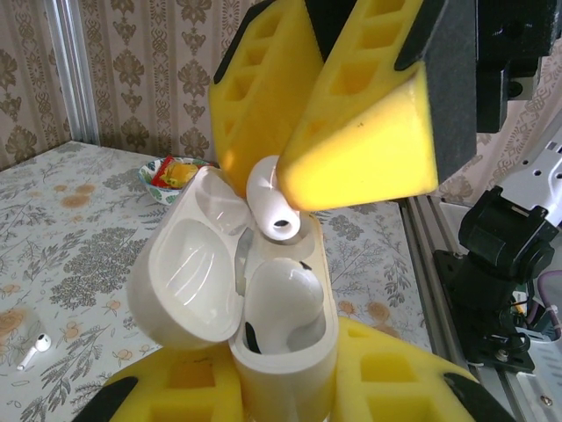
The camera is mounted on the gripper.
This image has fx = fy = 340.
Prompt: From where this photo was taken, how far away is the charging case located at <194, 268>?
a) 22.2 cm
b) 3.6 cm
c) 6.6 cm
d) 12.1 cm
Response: c)

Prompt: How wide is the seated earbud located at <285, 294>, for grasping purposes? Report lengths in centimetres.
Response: 1.4 cm

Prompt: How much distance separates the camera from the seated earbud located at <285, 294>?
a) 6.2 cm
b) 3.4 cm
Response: a)

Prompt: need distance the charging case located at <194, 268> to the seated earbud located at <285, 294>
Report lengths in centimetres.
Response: 1.9 cm

